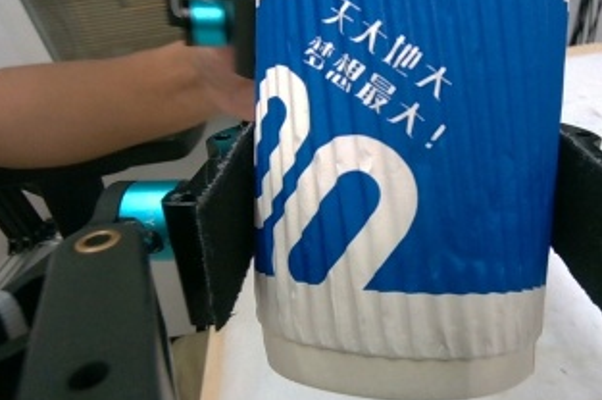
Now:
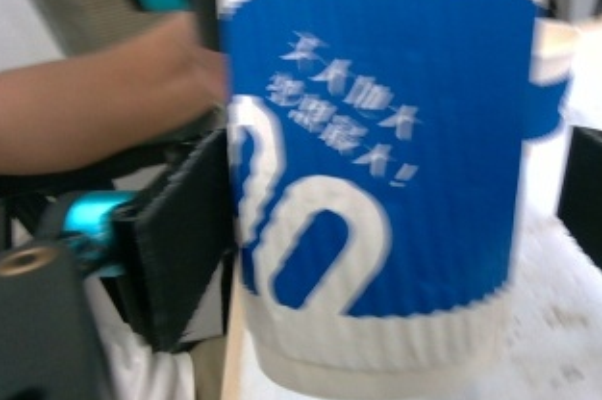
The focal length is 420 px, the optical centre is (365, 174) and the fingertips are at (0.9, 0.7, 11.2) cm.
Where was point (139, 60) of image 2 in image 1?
[149, 71]
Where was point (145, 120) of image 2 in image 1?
[150, 124]
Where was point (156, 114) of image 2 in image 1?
[163, 120]
